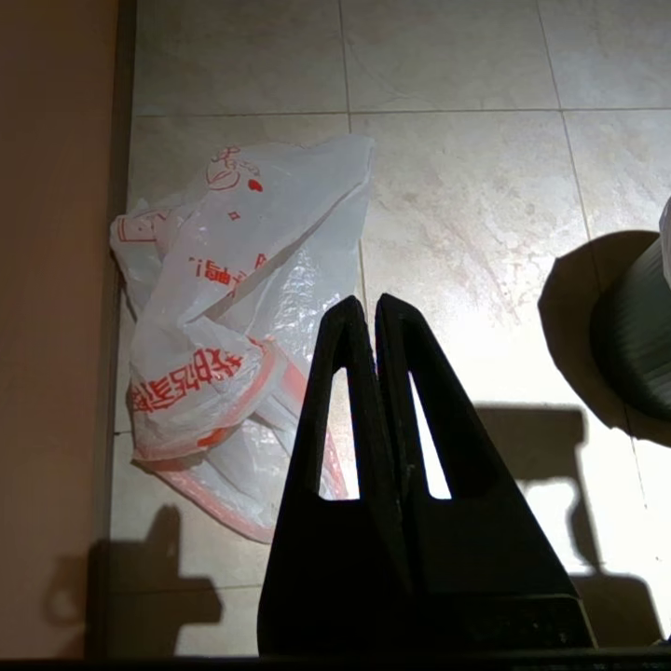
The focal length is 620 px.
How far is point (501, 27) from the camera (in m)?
1.039
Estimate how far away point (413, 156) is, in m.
0.930
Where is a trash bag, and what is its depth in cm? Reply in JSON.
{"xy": [235, 254], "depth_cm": 55.6}
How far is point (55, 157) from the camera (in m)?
0.591
